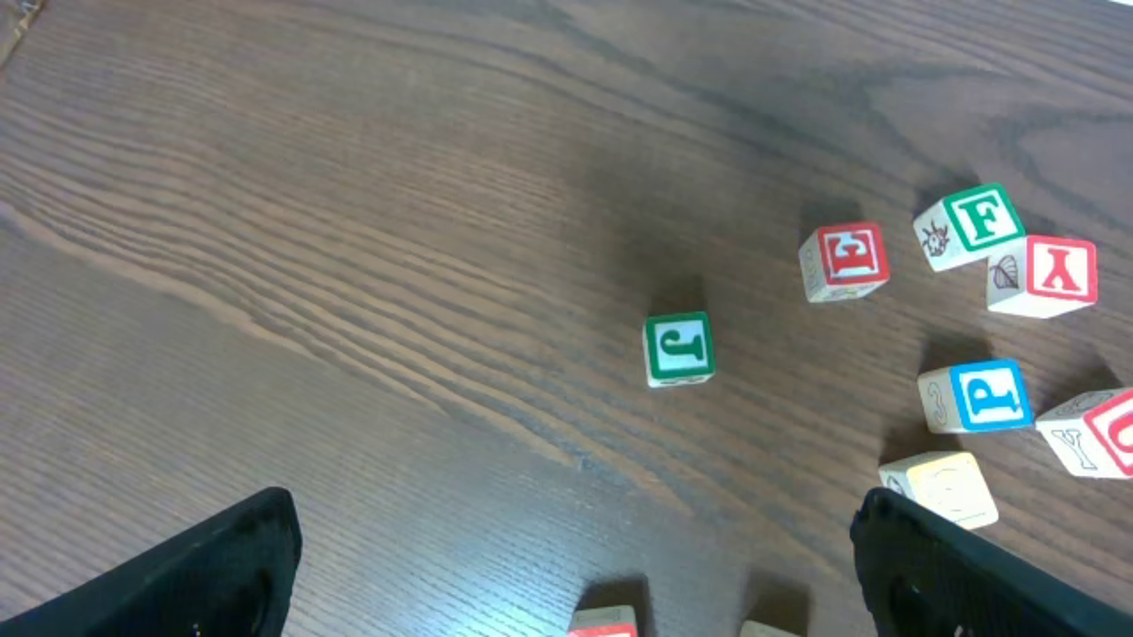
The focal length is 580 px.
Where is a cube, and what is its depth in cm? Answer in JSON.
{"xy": [974, 391], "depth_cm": 25.5}
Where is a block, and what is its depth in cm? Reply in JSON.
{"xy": [969, 222], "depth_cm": 27.2}
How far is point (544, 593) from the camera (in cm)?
28.0
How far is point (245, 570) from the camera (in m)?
0.084
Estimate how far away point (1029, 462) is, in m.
0.274
